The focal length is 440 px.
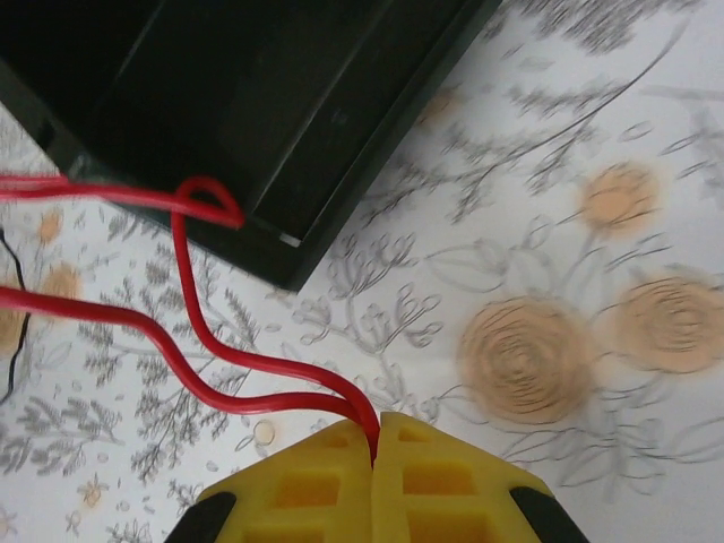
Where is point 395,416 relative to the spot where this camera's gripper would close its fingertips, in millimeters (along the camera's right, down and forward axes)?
(5, -6, -3)

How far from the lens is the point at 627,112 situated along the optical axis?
132mm

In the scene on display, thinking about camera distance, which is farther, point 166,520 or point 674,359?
point 166,520

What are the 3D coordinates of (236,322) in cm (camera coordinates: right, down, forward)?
(-5.1, 2.1, 17.6)

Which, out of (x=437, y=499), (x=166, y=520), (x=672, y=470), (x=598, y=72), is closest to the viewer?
(x=437, y=499)

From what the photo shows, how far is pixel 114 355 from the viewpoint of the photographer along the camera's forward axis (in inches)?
7.87

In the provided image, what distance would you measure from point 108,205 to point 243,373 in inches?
4.56

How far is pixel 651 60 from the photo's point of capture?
0.432 feet

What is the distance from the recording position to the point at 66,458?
20.3cm

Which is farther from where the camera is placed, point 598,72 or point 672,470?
point 598,72

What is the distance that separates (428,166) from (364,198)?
25 mm

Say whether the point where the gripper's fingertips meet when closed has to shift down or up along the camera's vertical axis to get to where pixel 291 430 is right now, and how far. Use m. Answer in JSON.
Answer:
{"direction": "down", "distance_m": 0.022}

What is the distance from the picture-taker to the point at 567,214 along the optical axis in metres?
0.14

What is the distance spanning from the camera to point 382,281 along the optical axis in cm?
15.5

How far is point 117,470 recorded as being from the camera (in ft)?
0.62

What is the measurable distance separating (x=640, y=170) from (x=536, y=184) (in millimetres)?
29

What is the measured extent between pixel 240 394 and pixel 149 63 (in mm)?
166

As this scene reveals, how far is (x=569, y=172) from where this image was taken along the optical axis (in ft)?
0.45

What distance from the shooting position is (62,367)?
0.21 m

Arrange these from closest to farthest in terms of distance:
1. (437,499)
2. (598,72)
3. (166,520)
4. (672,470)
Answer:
(437,499) < (672,470) < (598,72) < (166,520)

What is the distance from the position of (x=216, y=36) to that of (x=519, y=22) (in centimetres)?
13.3

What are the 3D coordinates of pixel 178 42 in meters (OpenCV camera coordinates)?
(-0.090, -0.110, 0.210)

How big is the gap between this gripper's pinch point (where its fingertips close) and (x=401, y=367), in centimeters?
5.6

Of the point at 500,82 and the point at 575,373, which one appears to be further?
the point at 500,82

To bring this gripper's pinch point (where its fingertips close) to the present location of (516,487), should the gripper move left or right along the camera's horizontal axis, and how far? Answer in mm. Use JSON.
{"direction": "right", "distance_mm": 21}

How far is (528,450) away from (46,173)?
0.880ft

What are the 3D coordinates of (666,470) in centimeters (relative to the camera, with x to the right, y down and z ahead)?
(8.0, 5.3, 11.6)
